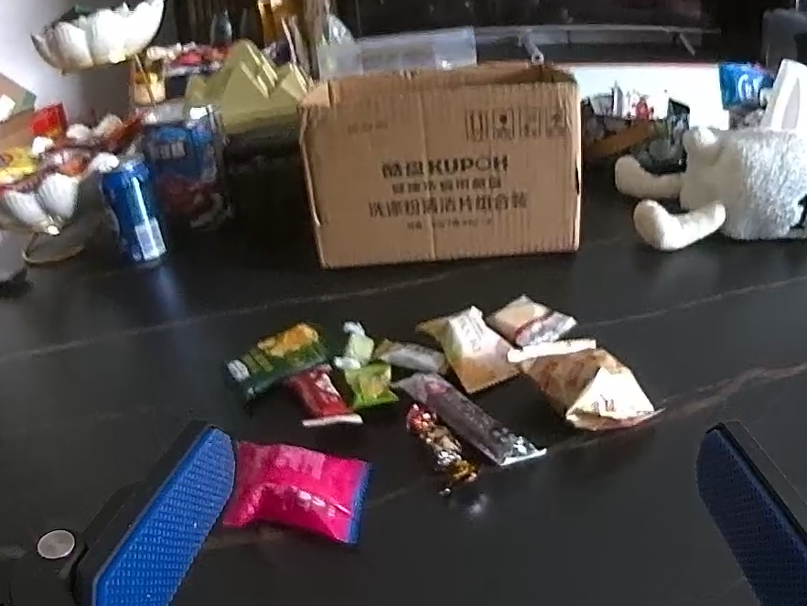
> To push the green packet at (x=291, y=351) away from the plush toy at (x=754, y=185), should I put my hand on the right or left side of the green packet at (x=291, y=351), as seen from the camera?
right
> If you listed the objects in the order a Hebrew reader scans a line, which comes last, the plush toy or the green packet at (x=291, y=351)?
the green packet
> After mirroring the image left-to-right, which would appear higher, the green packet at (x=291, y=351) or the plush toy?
the plush toy
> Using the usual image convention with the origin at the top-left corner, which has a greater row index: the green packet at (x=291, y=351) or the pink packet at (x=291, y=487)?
the pink packet
